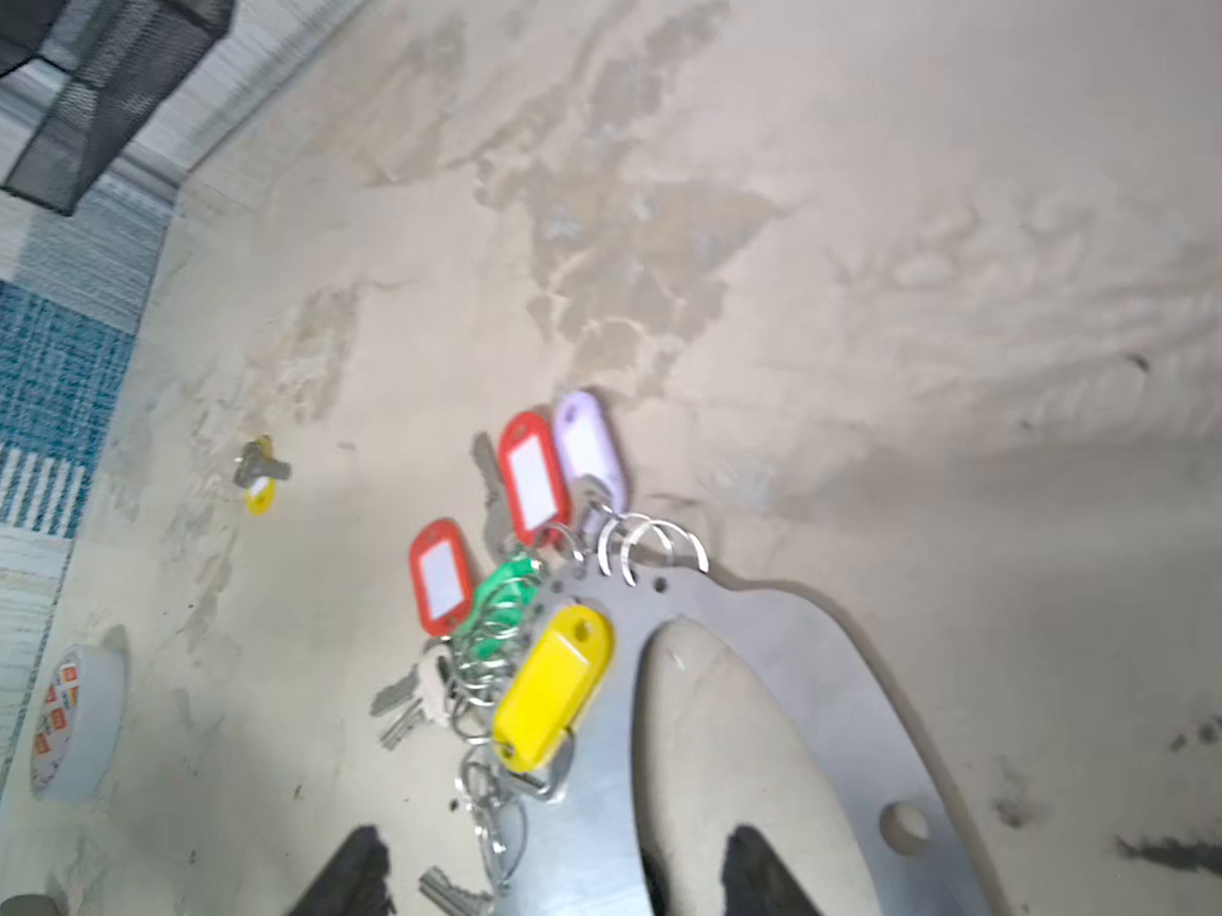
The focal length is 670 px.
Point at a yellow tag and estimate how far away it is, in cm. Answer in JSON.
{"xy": [561, 672], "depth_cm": 19.2}
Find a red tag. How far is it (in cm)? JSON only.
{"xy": [437, 557], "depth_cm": 25.2}
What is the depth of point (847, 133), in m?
0.187
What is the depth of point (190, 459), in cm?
46.2
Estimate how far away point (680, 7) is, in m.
0.247
